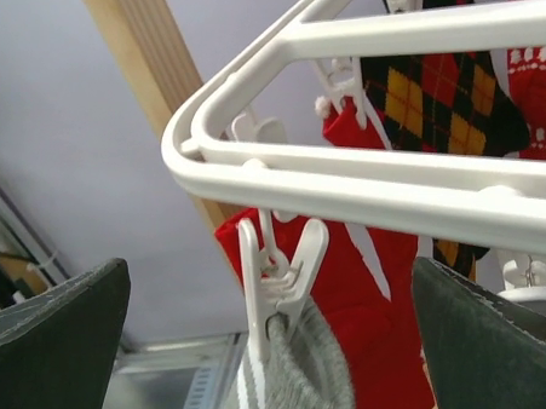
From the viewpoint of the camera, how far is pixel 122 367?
77.8 cm

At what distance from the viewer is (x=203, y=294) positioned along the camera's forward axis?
702 millimetres

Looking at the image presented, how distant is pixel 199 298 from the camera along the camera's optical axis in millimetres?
709

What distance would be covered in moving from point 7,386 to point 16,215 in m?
0.655

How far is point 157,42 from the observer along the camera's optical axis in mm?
241

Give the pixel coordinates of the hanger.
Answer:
(440, 28)

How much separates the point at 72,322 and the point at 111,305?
1.02 inches

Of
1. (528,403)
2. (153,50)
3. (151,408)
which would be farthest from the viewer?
(151,408)

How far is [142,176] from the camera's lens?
1.940 feet

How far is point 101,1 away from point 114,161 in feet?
1.272

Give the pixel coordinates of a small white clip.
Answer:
(281, 259)

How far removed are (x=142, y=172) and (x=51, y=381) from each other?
509 mm

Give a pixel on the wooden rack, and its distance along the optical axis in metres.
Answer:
(126, 17), 0.222 metres

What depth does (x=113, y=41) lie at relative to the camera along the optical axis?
0.748 ft

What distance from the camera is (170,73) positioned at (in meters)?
0.247

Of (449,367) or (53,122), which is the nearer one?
(449,367)

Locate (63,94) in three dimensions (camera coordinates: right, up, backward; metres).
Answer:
(-0.239, 0.125, -0.542)

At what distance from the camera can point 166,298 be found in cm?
72.2

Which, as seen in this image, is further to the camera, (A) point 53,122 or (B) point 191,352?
(B) point 191,352

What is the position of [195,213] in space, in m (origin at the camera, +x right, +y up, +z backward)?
(-0.099, -0.011, -0.610)
